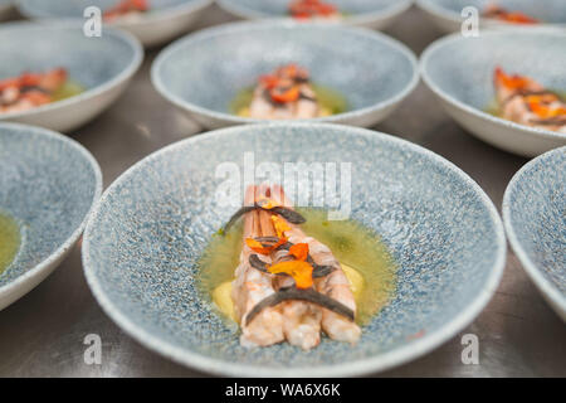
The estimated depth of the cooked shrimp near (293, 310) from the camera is 40 cm.
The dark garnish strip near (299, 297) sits 40 cm from the camera.
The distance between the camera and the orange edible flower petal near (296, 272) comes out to 41 cm.
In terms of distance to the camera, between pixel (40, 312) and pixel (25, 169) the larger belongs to pixel (25, 169).
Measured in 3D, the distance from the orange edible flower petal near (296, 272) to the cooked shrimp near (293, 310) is 2 cm.
